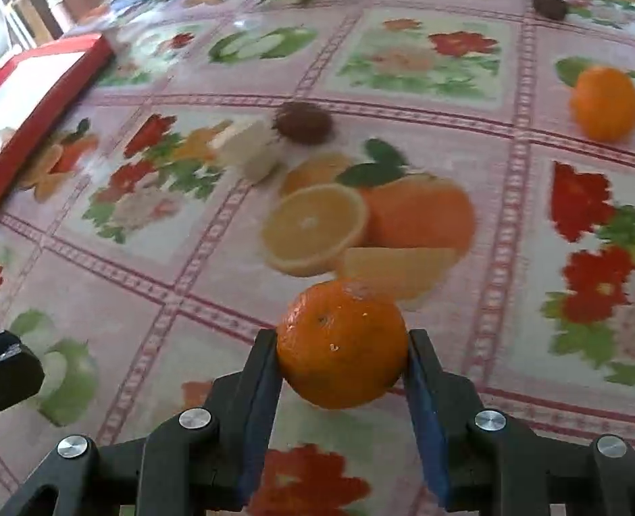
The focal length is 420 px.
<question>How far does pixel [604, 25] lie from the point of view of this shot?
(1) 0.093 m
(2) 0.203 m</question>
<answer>(2) 0.203 m</answer>
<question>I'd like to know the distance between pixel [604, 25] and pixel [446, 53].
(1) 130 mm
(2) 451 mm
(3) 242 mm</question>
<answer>(1) 130 mm</answer>
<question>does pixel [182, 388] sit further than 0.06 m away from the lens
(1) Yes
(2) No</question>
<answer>(1) Yes</answer>
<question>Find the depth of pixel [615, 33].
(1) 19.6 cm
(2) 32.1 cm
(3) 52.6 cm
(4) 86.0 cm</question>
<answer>(1) 19.6 cm</answer>
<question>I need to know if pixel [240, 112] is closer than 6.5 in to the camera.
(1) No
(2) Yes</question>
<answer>(1) No</answer>
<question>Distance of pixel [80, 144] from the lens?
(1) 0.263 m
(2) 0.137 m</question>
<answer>(1) 0.263 m</answer>
